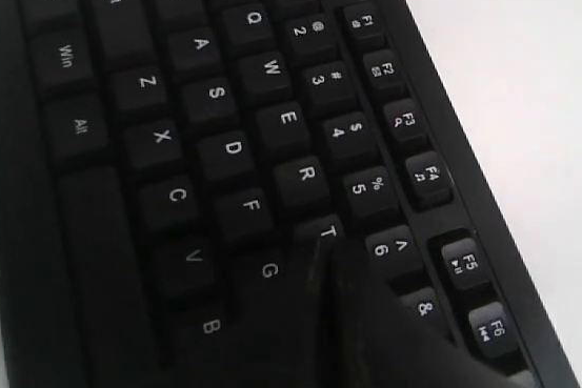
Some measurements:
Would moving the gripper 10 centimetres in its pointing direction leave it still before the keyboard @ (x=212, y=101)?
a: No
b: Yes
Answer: a: No
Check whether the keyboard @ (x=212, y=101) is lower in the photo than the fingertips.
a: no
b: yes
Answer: a: no
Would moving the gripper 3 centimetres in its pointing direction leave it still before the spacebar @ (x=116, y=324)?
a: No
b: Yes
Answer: a: No
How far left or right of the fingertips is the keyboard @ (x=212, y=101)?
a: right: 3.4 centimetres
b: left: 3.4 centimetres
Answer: b: left: 3.4 centimetres
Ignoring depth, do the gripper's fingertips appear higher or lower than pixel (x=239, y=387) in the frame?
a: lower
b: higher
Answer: b: higher
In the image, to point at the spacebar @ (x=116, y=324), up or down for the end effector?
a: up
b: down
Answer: b: down
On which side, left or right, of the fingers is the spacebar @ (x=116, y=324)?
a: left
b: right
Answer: a: left
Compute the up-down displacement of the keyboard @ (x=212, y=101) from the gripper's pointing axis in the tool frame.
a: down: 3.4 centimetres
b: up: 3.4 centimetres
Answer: b: up: 3.4 centimetres
